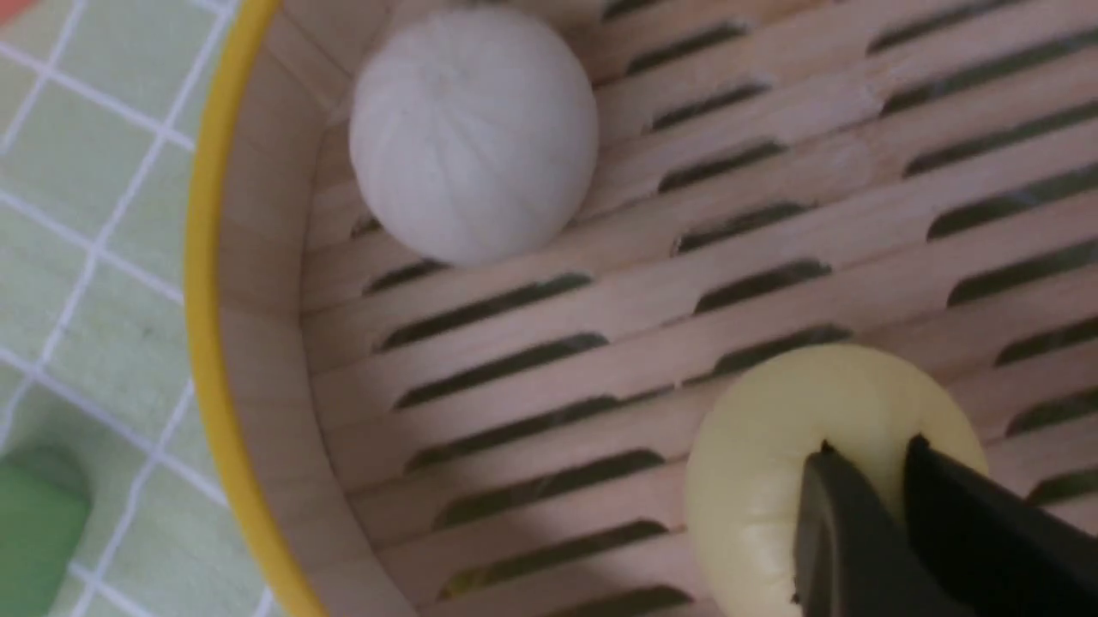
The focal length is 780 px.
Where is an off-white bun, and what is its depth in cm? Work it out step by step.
Position in the image: (472, 132)
Endpoints: (354, 171), (594, 97)
Apparent span = sqrt((594 - 354)^2 + (171 - 97)^2) = 251 px
Physical span ≈ 5.2 cm
Depth = focal length * physical span / apparent span = 780 * 5.2 / 251 = 16.2 cm
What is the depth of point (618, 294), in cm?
17.1
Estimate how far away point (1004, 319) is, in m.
0.159
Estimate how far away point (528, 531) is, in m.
0.169
